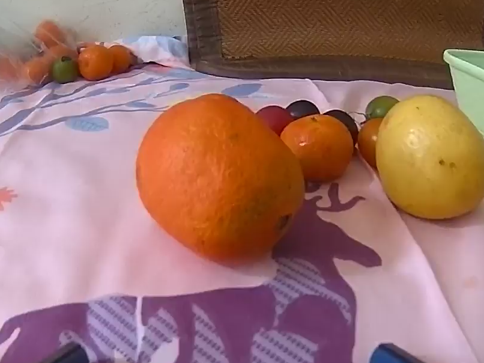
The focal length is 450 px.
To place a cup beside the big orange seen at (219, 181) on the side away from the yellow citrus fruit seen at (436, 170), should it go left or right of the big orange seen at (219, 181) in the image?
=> left
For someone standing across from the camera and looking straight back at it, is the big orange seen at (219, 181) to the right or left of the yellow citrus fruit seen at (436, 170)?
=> right
